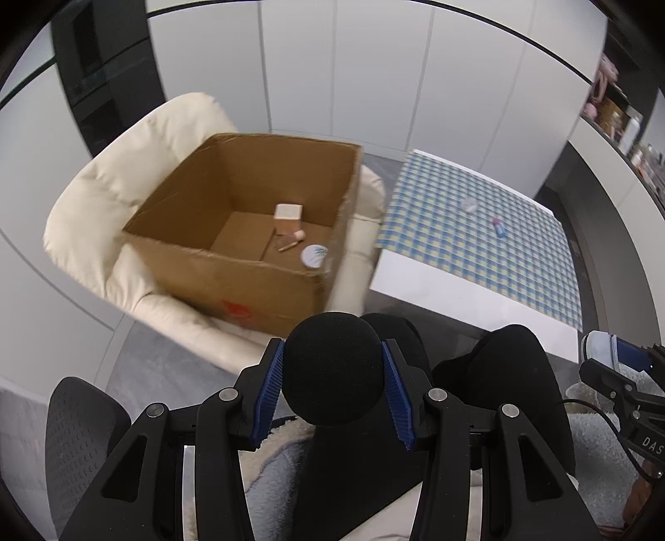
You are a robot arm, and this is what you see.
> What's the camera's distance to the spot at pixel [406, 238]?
503 millimeters.
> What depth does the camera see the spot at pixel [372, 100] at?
1122 millimeters.
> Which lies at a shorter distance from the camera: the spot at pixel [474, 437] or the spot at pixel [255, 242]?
The spot at pixel [474, 437].
